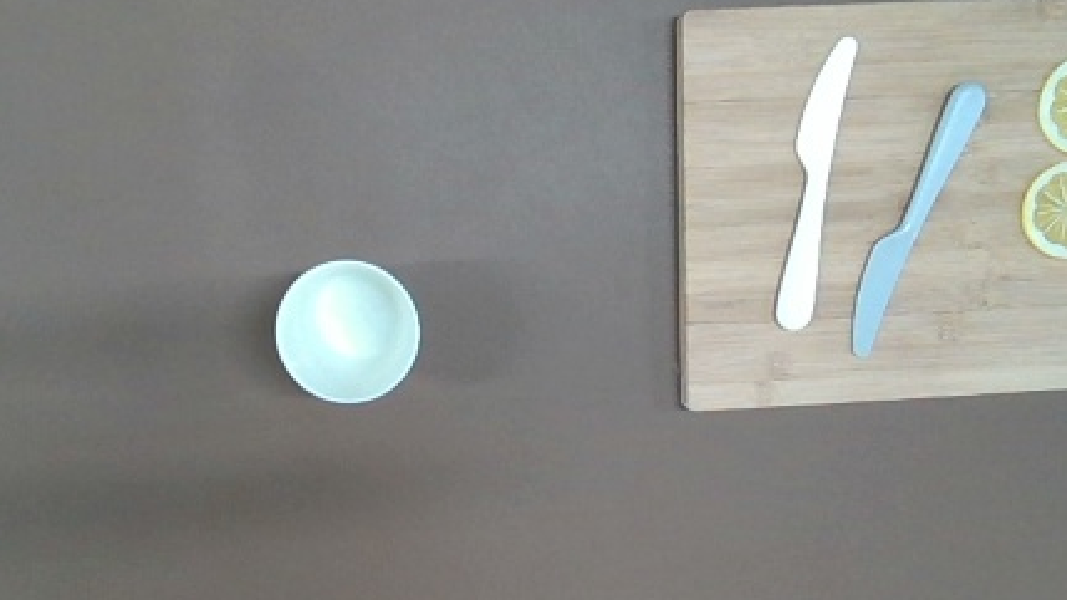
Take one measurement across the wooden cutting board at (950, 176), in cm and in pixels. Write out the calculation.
True span: about 23.7 cm
Opposite edges: (944, 4), (958, 394)
Apparent span = sqrt((958 - 944)^2 + (394 - 4)^2) = 390 px
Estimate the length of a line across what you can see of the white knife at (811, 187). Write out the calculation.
True span: about 16.8 cm
Opposite edges: (788, 330), (834, 47)
Apparent span = sqrt((834 - 788)^2 + (330 - 47)^2) = 287 px
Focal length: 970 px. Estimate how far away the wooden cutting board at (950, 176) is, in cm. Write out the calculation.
Depth = focal length * true span / apparent span = 970 * 23.7 / 390 = 58.9 cm
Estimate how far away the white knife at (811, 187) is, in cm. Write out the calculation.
Depth = focal length * true span / apparent span = 970 * 16.8 / 287 = 56.8 cm
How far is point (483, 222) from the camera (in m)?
0.58
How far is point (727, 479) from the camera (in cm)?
62.0
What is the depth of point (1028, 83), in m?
0.57
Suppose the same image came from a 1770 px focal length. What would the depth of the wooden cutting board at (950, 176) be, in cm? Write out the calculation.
Depth = focal length * true span / apparent span = 1770 * 23.7 / 390 = 107.6 cm
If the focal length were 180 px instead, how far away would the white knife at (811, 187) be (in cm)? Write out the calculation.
Depth = focal length * true span / apparent span = 180 * 16.8 / 287 = 10.5 cm
